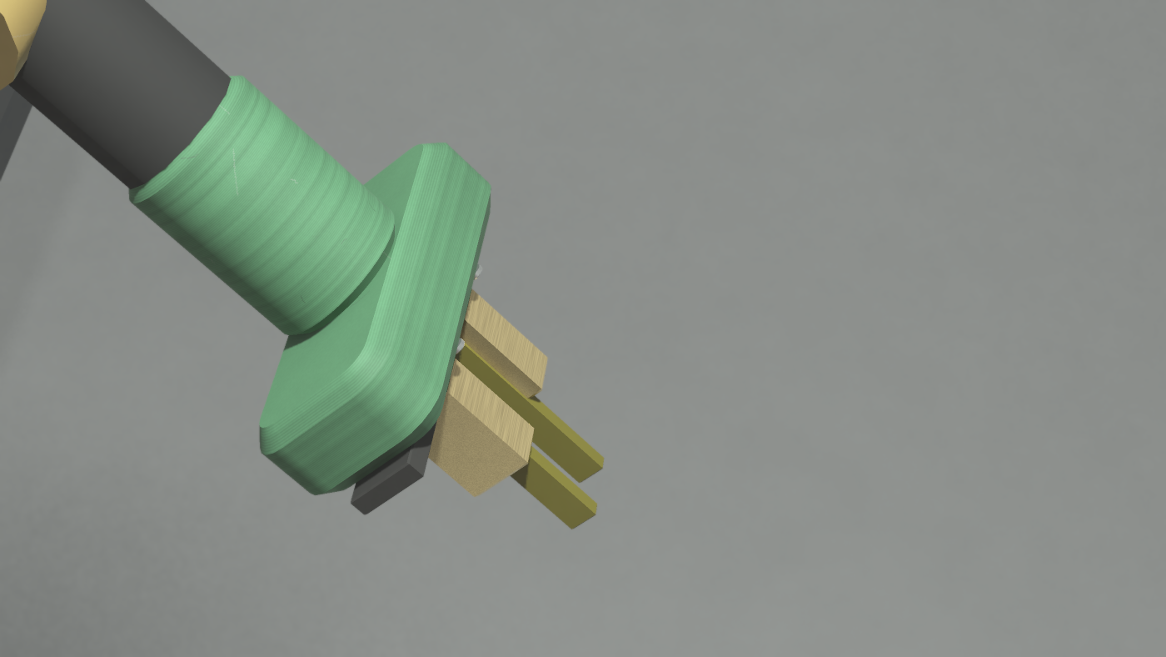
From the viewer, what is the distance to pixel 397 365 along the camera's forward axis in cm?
57.1

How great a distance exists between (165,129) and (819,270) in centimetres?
172.1

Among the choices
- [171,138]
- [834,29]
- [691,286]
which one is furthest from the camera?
[834,29]

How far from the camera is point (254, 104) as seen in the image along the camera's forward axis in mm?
587

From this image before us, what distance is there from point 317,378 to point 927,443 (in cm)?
162.1

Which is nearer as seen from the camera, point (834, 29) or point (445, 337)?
point (445, 337)

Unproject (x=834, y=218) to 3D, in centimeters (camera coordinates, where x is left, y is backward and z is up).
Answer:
(-25.6, -230.2, 11.2)

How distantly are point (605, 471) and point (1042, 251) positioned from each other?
0.541m

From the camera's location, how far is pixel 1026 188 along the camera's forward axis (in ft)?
7.730

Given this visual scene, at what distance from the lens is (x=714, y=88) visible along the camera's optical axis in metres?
2.391

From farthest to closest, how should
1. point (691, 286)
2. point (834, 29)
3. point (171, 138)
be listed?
point (834, 29), point (691, 286), point (171, 138)

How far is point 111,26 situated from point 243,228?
0.061 meters

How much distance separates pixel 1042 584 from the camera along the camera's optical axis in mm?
2070

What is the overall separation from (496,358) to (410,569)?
138.6cm

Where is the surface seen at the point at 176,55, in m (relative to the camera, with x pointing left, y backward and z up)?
(0.104, -0.576, 0.070)

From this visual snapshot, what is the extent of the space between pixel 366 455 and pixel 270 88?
1784 mm

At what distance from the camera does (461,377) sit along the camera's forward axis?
0.618 meters

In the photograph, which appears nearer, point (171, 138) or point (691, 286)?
point (171, 138)

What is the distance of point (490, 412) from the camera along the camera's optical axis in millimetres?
619

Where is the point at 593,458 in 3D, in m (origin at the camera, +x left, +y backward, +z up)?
(-0.003, -0.659, -0.038)

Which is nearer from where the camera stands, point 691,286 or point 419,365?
point 419,365

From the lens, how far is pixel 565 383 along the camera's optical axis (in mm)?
2143

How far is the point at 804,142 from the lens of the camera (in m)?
2.359
